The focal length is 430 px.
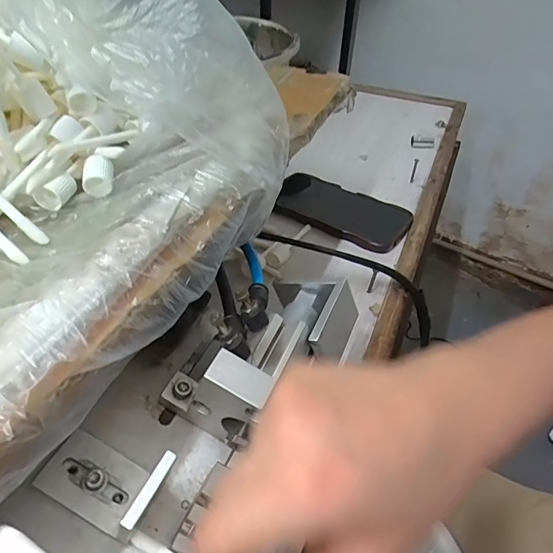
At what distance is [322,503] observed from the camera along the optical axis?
13.8 centimetres

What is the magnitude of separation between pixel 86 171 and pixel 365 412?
22.8cm

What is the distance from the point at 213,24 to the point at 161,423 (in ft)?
0.809

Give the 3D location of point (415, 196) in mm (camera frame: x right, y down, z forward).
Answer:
(178, -102, 555)

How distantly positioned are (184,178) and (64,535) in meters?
0.203

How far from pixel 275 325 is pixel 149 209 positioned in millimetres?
102

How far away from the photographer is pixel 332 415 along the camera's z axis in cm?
15.5

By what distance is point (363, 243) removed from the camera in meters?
0.477

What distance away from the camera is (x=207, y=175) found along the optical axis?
0.855 ft

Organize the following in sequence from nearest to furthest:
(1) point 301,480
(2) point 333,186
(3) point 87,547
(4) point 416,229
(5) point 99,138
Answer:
(1) point 301,480 → (3) point 87,547 → (5) point 99,138 → (4) point 416,229 → (2) point 333,186

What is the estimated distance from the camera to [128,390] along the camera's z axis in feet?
0.916

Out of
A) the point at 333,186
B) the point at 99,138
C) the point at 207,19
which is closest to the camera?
the point at 207,19

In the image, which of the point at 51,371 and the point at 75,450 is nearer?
the point at 51,371

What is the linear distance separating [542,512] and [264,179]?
406 mm

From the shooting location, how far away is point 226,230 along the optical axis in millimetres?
252

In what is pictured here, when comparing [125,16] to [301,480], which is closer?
[301,480]

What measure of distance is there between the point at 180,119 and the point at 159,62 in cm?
3.1

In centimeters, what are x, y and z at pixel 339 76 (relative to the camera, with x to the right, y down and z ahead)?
(5.9, -18.7, 40.4)

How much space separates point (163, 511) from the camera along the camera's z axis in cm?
24.5

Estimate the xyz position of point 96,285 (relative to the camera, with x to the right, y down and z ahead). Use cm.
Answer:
(-8.3, 0.4, 19.9)

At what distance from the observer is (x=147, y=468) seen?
0.255 meters

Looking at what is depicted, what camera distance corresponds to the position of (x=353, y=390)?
0.166 meters

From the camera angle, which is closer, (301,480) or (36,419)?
(301,480)
